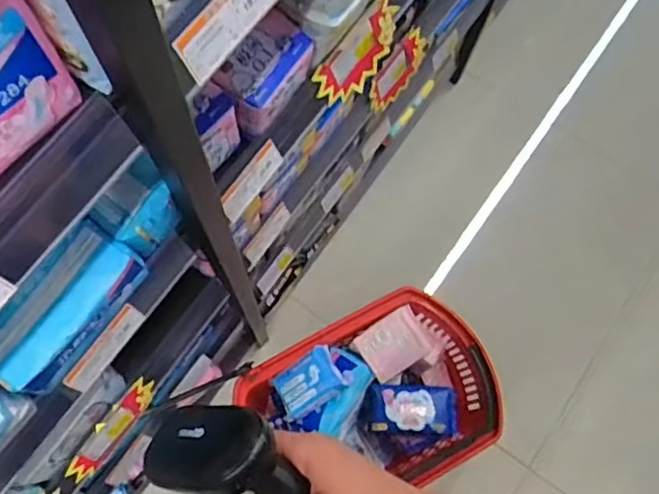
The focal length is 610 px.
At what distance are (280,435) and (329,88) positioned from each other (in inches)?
17.97

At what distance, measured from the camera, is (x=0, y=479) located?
22.52 inches

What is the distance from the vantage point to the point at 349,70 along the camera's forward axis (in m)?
0.78

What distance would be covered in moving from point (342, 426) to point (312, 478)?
80.3 centimetres

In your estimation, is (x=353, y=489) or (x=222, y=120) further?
(x=222, y=120)

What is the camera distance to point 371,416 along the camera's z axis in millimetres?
1208

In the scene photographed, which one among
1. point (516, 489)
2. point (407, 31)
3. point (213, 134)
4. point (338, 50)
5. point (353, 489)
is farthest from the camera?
point (516, 489)

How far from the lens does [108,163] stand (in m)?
0.40

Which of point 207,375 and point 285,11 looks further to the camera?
point 207,375

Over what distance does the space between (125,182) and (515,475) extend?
1.31 meters

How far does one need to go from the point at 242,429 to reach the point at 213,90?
346mm

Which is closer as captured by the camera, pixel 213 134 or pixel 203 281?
pixel 213 134

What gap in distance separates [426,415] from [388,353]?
133mm

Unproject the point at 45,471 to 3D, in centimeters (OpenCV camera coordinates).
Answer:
(-35.9, 28.3, 74.5)

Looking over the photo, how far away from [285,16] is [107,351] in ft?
1.30

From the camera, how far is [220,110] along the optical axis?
1.980ft

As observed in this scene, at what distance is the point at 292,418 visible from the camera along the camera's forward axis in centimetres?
114.6

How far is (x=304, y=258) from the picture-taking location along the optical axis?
1.37 metres

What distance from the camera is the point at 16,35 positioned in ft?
0.99

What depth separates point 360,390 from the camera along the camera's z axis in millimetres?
1178

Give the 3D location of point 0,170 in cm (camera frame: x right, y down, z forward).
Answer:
(-20.0, -4.6, 35.7)

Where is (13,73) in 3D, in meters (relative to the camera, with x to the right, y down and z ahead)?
(-0.170, -0.094, 0.317)

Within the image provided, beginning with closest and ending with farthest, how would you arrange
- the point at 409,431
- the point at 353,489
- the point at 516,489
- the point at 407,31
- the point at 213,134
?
the point at 353,489
the point at 213,134
the point at 407,31
the point at 409,431
the point at 516,489
